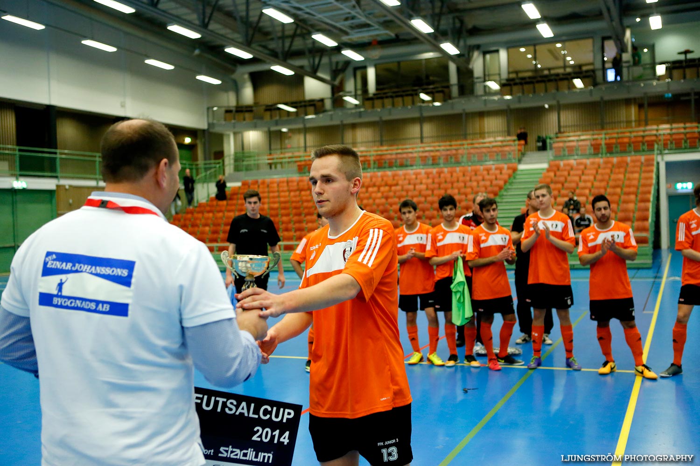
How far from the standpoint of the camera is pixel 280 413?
200cm

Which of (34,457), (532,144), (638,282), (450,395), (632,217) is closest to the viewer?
(34,457)

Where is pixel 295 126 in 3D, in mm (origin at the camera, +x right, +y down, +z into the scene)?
(-2963, -5762, 30703)

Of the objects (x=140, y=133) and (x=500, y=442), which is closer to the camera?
(x=140, y=133)

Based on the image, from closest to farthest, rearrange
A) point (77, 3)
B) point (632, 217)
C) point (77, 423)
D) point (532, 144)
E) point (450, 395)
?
point (77, 423) < point (450, 395) < point (632, 217) < point (77, 3) < point (532, 144)

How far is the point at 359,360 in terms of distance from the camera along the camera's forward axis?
7.80ft

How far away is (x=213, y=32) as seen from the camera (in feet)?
67.0

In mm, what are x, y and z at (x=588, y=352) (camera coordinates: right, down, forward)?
(3010, 1509, 7164)

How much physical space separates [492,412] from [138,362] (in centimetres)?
421

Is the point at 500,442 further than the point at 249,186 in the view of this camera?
No

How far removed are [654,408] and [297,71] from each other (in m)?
23.8

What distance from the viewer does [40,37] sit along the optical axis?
22.2 m

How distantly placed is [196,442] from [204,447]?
1.09ft

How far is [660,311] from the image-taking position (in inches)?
371

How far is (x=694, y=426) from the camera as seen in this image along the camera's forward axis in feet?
14.7

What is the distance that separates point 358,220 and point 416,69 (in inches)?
1157

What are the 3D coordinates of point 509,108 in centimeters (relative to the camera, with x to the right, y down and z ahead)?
(756, -590, 2694)

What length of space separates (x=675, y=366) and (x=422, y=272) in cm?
291

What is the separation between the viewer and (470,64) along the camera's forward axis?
94.1 ft

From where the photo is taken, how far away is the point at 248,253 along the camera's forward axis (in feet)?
25.5

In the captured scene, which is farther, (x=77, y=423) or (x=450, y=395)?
(x=450, y=395)

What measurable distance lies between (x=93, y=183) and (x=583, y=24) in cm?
2277

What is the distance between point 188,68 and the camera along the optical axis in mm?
28938
